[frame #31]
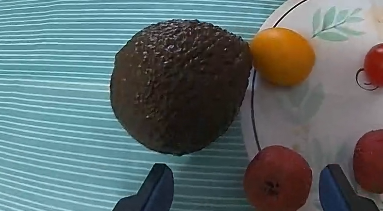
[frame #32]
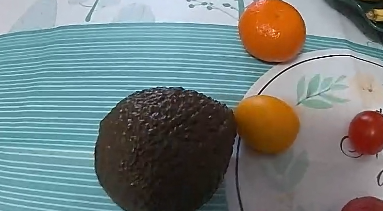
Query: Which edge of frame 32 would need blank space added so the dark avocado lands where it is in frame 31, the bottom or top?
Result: bottom
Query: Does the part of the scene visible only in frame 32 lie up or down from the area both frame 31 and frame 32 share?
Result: up
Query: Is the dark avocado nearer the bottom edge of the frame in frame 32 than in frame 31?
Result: yes
